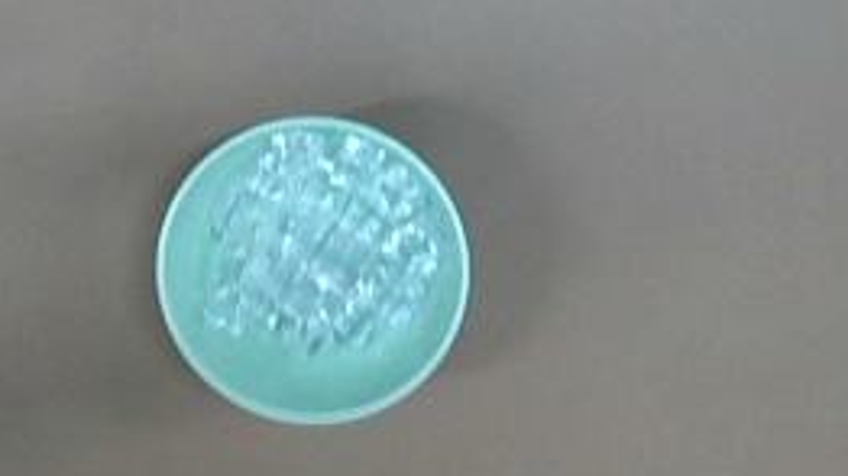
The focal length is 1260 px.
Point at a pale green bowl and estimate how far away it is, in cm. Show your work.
Location: (179, 270)
Opposite edges: (156, 270), (470, 270)
Apparent span = 470 − 156 = 314 px
Actual span ≈ 13.6 cm
Distance from the camera = focal length × actual span ÷ apparent span = 1260 × 13.6 ÷ 314 = 54.6 cm
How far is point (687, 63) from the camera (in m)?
0.577
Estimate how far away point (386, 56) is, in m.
0.578
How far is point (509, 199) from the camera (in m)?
0.587
